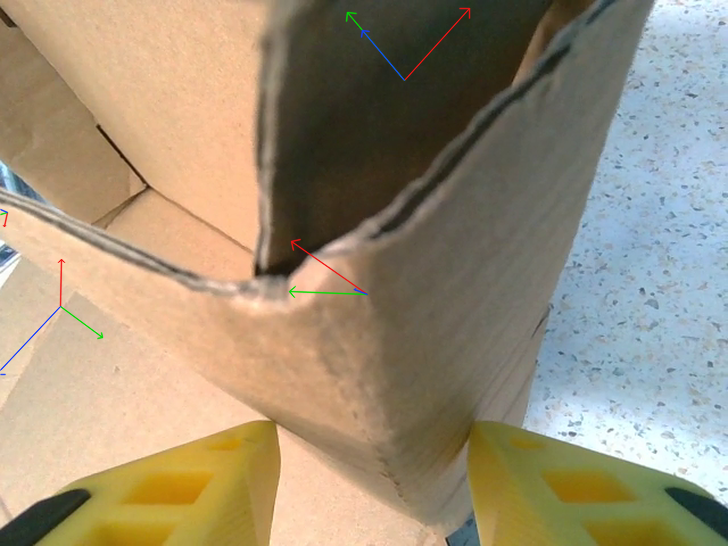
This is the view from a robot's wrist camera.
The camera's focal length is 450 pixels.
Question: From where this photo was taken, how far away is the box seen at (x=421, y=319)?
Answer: 2.1 in

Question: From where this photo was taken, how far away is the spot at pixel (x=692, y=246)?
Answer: 8.0 in

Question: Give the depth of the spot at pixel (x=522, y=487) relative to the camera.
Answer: 2.5 in

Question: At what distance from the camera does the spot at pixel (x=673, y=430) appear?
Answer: 7.0 in

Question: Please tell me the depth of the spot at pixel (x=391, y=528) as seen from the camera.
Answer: 7.5 in

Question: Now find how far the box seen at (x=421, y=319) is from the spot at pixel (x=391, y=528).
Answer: 6.8 in

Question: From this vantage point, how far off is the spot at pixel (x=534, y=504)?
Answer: 2.4 in

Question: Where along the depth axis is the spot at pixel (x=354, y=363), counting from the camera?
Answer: 2.0 in

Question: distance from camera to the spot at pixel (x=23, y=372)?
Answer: 11.3 in

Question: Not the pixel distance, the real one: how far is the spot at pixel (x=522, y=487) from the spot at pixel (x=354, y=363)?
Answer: 1.4 in

